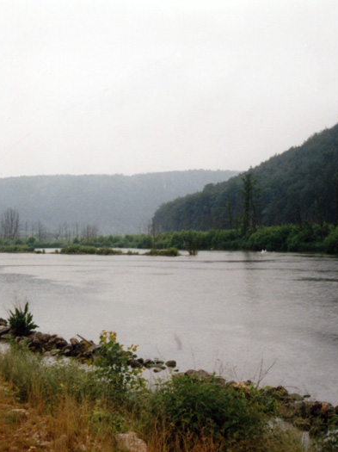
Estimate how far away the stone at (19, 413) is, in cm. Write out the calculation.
Edges: (9, 410), (28, 414)
Physical size ≈ 26.0 cm
Size in the image = sqrt((28 - 9)^2 + (414 - 410)^2) = 19 px
Focal length ≈ 440 px
Depth = focal length * physical size / size in the image = 440 * 26.0 / 19 = 602.1 cm
